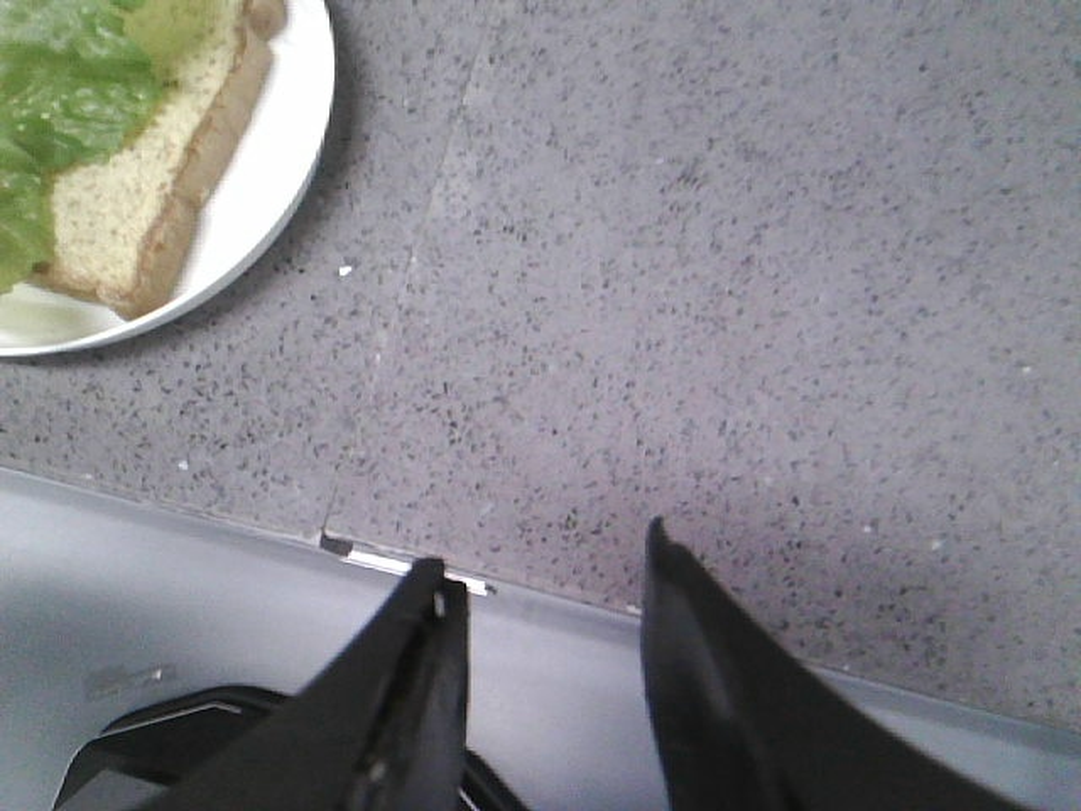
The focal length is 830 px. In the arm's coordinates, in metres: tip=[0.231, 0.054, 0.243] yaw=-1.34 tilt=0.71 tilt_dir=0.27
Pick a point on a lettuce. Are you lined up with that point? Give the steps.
Lettuce: pixel (80, 88)
Going straight down, the gripper lands at: (573, 654)
Gap right in the image ≈ -0.144 m
Gap up in the image ≈ 0.165 m
Image right, in the arm's axes = (cos(yaw), sin(yaw)) = (cos(-1.34), sin(-1.34)) = (0.229, -0.973)
Image up, in the arm's axes = (-sin(yaw), cos(yaw)) = (0.973, 0.229)
Move = gap right × image right + gap up × image up = -0.144 × (0.229, -0.973) + 0.165 × (0.973, 0.229) = (0.128, 0.178) m
Goal = tip + move = (0.231, 0.054) + (0.128, 0.178) = (0.359, 0.232) m
Length of the move = √(0.128² + 0.178²) = 0.219 m
Lined up (within 0.02 m)? 0.219 ≥ 0.02, so no
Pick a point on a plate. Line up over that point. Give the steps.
Plate: pixel (260, 190)
Going straight down, the gripper lands at: (573, 654)
Gap right in the image ≈ -0.096 m
Gap up in the image ≈ 0.145 m
Image right, in the arm's axes = (cos(yaw), sin(yaw)) = (cos(-1.34), sin(-1.34)) = (0.229, -0.973)
Image up, in the arm's axes = (-sin(yaw), cos(yaw)) = (0.973, 0.229)
Move = gap right × image right + gap up × image up = -0.096 × (0.229, -0.973) + 0.145 × (0.973, 0.229) = (0.119, 0.127) m
Goal = tip + move = (0.231, 0.054) + (0.119, 0.127) = (0.350, 0.181) m
Length of the move = √(0.119² + 0.127²) = 0.174 m
Already lined up (within 0.02 m)? 0.174 ≥ 0.02, so no
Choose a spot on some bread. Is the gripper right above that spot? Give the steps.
Bread: pixel (125, 212)
Going straight down, the gripper lands at: (573, 654)
Gap right in the image ≈ -0.133 m
Gap up in the image ≈ 0.132 m
Image right, in the arm's axes = (cos(yaw), sin(yaw)) = (cos(-1.34), sin(-1.34)) = (0.229, -0.973)
Image up, in the arm's axes = (-sin(yaw), cos(yaw)) = (0.973, 0.229)
Move = gap right × image right + gap up × image up = -0.133 × (0.229, -0.973) + 0.132 × (0.973, 0.229) = (0.098, 0.160) m
Goal = tip + move = (0.231, 0.054) + (0.098, 0.160) = (0.329, 0.214) m
Length of the move = √(0.098² + 0.160²) = 0.188 m
Lined up (within 0.02 m)? 0.188 ≥ 0.02, so no
